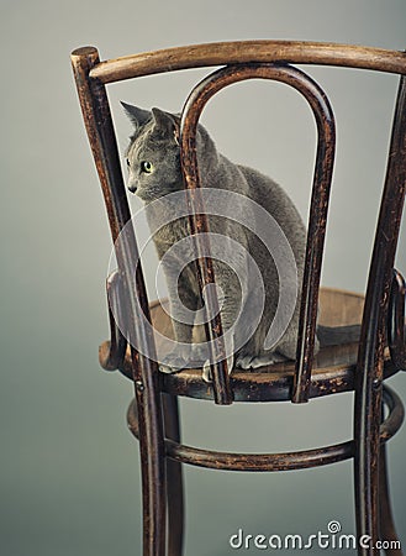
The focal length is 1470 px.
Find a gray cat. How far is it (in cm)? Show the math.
Position in the image: (184, 286)
Edge pixels: (147, 110), (280, 360)
Span in pixels = √((280 − 147)² + (360 − 110)²) = 283 px
True span ≈ 39.1 cm
Depth = focal length × true span / span in pixels = 1470 × 39.1 / 283 = 203.1 cm
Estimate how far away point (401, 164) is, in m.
1.897
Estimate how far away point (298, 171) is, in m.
2.841
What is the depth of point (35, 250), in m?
3.082
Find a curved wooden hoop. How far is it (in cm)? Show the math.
Position in the image: (314, 218)
Edge pixels: (254, 64), (294, 400)
Span in pixels = √((294 − 254)² + (400 − 64)²) = 338 px
True span ≈ 42.6 cm
Depth = focal length × true span / span in pixels = 1470 × 42.6 / 338 = 185.3 cm
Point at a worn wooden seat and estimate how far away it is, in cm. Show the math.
Position in the image: (273, 374)
Edge pixels: (103, 365), (386, 350)
Span in pixels = √((386 − 103)² + (365 − 350)²) = 283 px
True span ≈ 39.8 cm
Depth = focal length × true span / span in pixels = 1470 × 39.8 / 283 = 206.7 cm
